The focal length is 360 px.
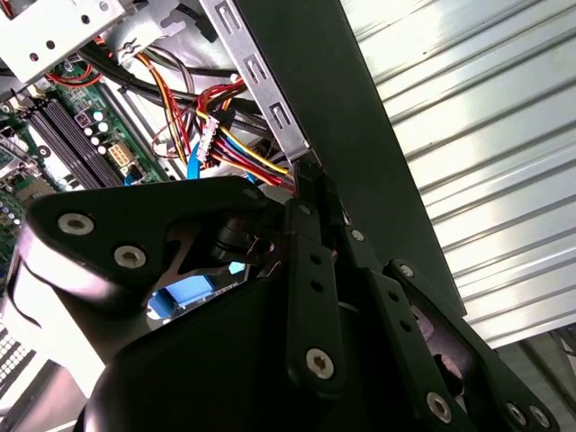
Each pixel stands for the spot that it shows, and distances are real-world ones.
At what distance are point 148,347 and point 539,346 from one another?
5.122 feet

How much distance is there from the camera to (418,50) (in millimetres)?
301

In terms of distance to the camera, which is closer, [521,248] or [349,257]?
[349,257]

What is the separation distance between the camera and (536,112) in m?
0.323

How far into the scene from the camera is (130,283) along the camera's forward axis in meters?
0.068

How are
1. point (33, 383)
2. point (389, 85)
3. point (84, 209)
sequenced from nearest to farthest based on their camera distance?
point (84, 209)
point (389, 85)
point (33, 383)

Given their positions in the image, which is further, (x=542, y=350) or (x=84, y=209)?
(x=542, y=350)

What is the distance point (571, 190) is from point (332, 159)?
330 millimetres

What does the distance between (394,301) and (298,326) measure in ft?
0.106

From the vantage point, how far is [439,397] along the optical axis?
0.224 ft

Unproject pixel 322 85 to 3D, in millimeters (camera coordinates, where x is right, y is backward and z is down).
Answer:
(15, -149, -54)

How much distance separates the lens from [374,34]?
0.296m

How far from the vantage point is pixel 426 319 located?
0.347 feet

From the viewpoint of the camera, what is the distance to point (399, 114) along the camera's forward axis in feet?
1.072

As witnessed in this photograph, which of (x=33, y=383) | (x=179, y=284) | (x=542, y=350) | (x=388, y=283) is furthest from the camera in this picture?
(x=542, y=350)

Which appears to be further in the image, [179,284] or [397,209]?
[179,284]

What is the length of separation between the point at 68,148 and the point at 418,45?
31.9 cm

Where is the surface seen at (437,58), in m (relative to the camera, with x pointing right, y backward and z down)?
(0.130, -0.304, -0.134)

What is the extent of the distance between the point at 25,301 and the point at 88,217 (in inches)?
0.86

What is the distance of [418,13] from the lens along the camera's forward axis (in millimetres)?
288

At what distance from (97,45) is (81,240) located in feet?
0.725

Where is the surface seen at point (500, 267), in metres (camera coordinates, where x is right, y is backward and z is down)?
(0.243, -0.400, 0.061)

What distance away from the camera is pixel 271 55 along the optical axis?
144mm
